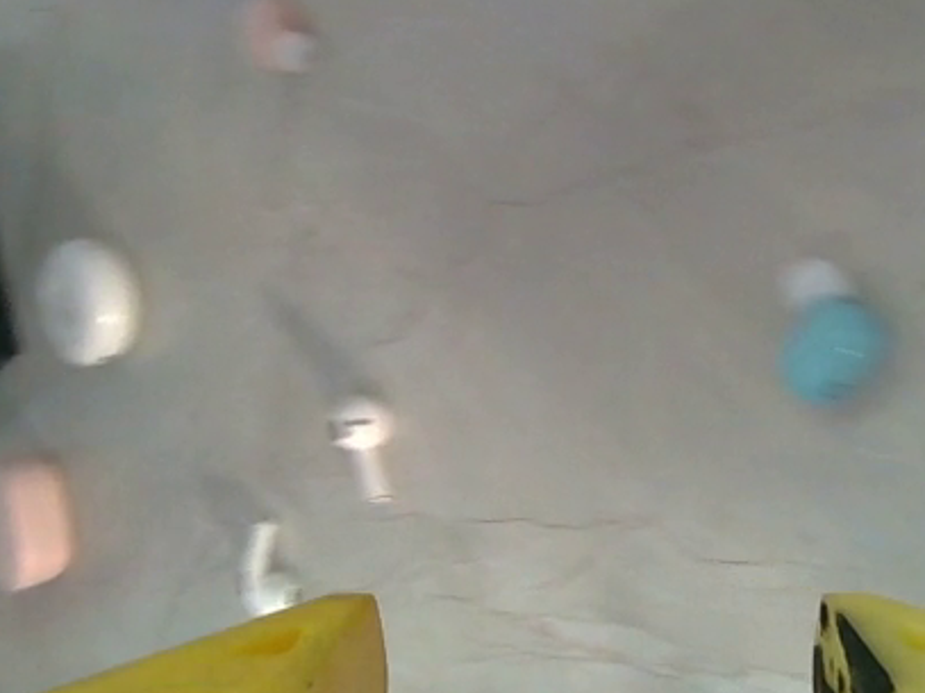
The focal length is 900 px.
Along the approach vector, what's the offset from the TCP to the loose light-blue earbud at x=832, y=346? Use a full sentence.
The fingertips would draw level with the loose light-blue earbud at x=832, y=346 after a forward move of 8.1 cm.
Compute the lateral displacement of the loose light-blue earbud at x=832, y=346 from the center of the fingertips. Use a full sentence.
Centering the tool tip on the loose light-blue earbud at x=832, y=346 calls for a sideways translation of 4.6 cm right.
